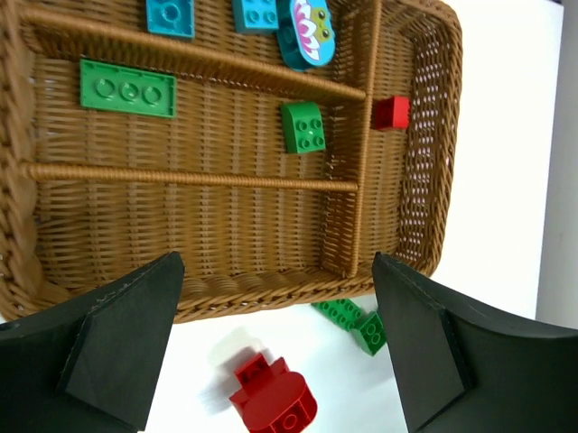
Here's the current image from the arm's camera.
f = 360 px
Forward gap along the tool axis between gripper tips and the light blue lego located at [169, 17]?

~20.3 centimeters

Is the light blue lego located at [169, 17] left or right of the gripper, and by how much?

8.4 centimeters left

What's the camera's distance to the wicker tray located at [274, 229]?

~35.0 centimeters

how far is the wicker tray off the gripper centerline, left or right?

1.0 centimeters left

